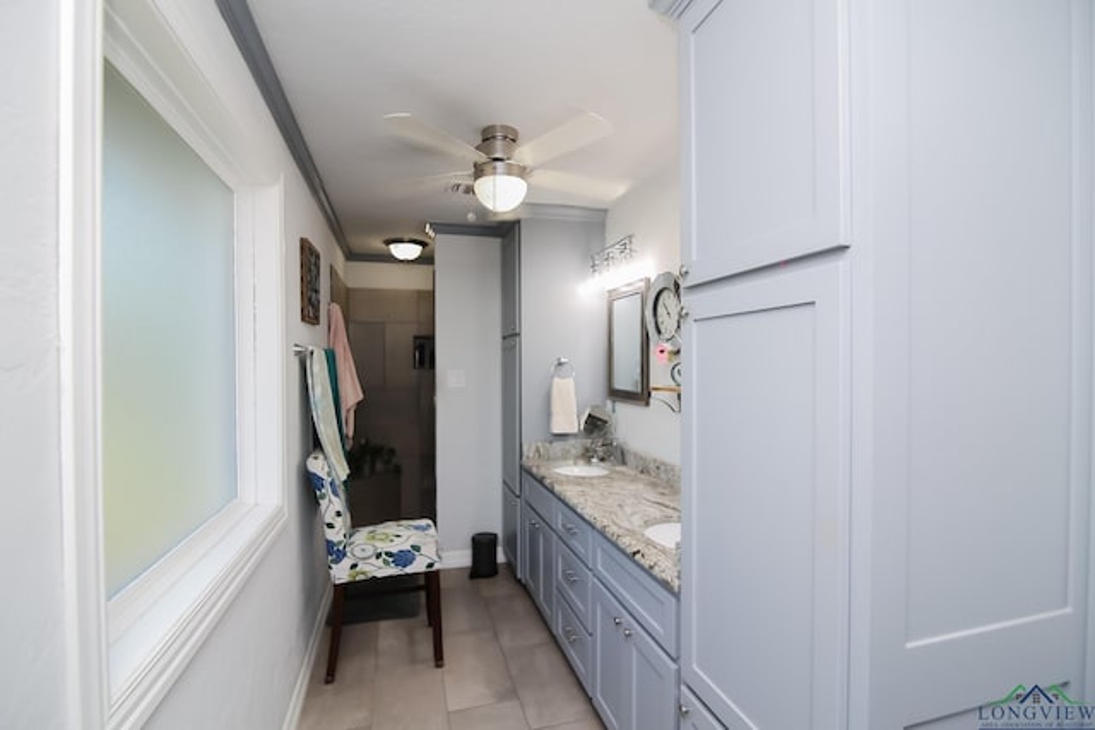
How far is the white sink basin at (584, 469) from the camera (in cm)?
284.2
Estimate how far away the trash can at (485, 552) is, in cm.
336.7
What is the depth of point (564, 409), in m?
3.068
